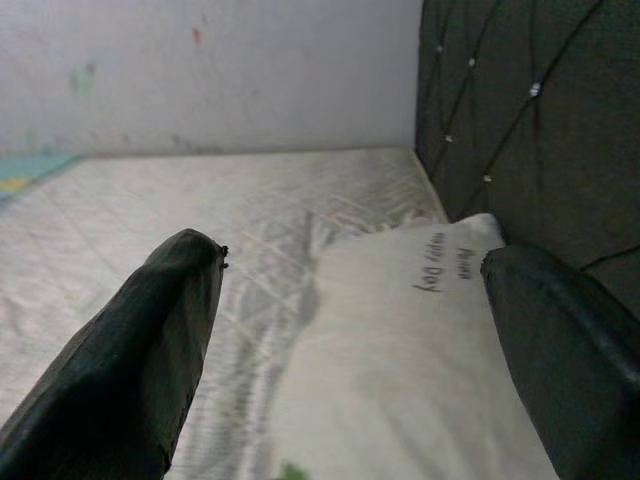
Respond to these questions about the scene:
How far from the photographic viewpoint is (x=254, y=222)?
1.040m

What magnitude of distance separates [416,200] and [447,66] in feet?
1.091

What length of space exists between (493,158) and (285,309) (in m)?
0.453

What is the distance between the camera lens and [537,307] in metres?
0.079

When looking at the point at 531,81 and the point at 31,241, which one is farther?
the point at 31,241

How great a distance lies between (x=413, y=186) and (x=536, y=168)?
0.611m

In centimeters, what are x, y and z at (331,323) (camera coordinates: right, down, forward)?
(1.2, 10.6, 49.3)

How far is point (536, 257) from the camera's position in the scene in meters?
0.087

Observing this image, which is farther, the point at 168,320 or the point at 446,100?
the point at 446,100

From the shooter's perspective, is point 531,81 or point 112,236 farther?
point 112,236

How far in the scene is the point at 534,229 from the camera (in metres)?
0.561

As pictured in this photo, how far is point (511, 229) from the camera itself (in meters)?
0.638

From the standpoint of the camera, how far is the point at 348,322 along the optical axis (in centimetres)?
47.3

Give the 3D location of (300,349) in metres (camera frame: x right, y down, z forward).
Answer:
(-0.025, 0.137, 0.490)

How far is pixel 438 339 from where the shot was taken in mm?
443

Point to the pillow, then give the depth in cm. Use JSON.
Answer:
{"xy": [401, 331], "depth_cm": 44.6}

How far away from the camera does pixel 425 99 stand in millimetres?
1205

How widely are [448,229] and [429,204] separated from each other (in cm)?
41.4
